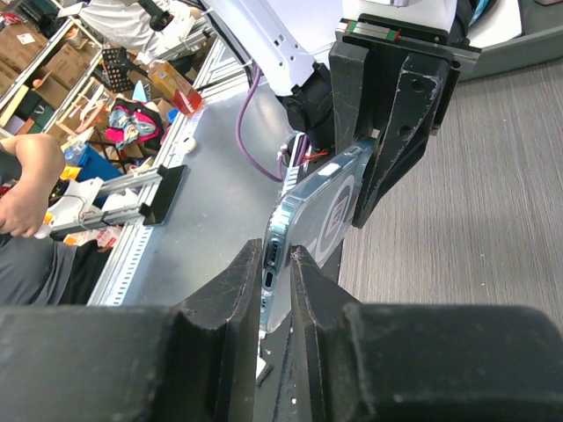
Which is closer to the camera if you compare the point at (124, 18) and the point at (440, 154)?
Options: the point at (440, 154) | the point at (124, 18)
the point at (440, 154)
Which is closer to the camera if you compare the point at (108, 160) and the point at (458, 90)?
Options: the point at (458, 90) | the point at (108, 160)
the point at (458, 90)
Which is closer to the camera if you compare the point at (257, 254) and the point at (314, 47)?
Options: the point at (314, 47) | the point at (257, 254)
the point at (257, 254)
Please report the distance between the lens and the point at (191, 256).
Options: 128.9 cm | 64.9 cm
64.9 cm
